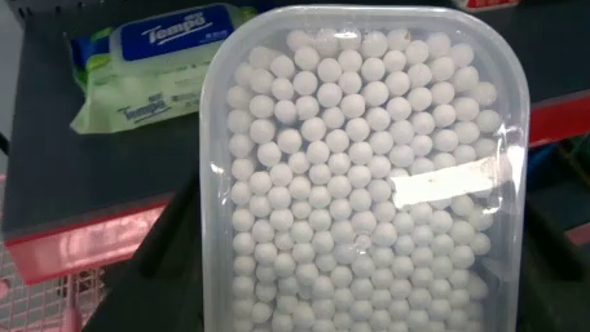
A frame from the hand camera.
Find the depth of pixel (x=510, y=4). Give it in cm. 48.2 cm
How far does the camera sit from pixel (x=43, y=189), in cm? 34.0 cm
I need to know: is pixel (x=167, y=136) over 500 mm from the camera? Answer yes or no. no
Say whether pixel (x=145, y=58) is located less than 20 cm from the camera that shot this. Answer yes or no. no
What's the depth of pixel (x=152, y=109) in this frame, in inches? 14.2 in
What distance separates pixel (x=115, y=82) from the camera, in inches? 13.6 in
